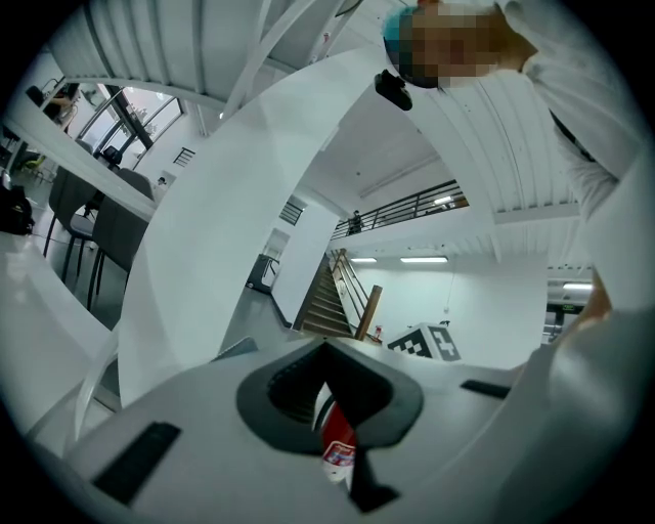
what's the real distance pixel <279, 324> to pixel <276, 288>
Use metres.
1.54
what's the real distance pixel <409, 217> to pixel <322, 187>
Use metres.
3.90
what's the real distance pixel <256, 193> to pixel <462, 304>
Use metres.
3.62
what is distance of pixel <322, 187> to the camera
Use metres.
5.86
Please identify which of pixel <256, 193> and pixel <462, 304> is nearest the camera.
pixel <256, 193>
Is pixel <342, 190> out past 10 m from the camera? Reply YES or NO.
NO
For this image, determine the depth of pixel <409, 217>. Use metres.
3.15
